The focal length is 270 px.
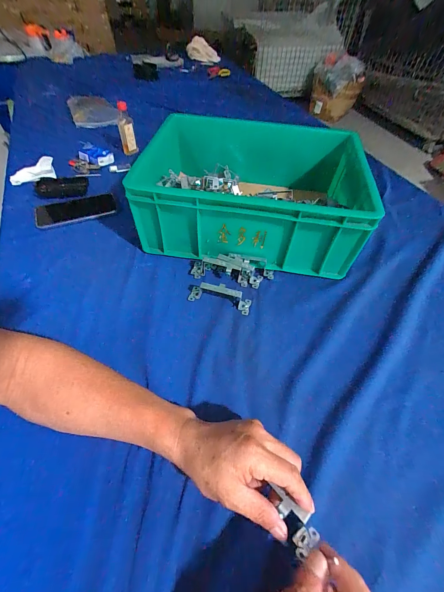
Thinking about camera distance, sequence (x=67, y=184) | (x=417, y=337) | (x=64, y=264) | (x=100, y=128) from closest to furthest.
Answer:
1. (x=417, y=337)
2. (x=64, y=264)
3. (x=67, y=184)
4. (x=100, y=128)

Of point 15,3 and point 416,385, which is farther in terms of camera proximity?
point 15,3

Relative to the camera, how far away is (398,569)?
0.268 m

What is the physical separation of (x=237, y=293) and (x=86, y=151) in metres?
0.561

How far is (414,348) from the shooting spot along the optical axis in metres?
0.411

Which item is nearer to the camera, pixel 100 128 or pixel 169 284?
pixel 169 284

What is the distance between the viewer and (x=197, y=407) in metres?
0.358

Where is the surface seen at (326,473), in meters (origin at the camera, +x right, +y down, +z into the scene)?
(0.123, 0.209, 0.318)

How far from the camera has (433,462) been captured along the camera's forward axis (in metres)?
0.322

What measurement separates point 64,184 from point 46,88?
67.3 cm

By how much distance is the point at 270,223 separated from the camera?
437 mm

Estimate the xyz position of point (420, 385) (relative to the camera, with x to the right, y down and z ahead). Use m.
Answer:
(0.276, 0.124, 0.377)

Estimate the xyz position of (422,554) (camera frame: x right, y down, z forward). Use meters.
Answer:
(0.203, 0.263, 0.275)

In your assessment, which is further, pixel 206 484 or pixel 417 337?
pixel 417 337

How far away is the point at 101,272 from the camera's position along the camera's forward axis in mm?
504

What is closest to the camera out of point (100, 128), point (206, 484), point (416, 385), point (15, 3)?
point (206, 484)

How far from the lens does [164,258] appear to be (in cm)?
52.0

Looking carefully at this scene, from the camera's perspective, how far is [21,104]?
1.051m

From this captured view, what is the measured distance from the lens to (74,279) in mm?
490

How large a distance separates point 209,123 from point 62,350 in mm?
517

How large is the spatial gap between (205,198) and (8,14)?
8.075 feet

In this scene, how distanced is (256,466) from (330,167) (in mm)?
630

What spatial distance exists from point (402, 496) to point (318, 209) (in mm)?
371
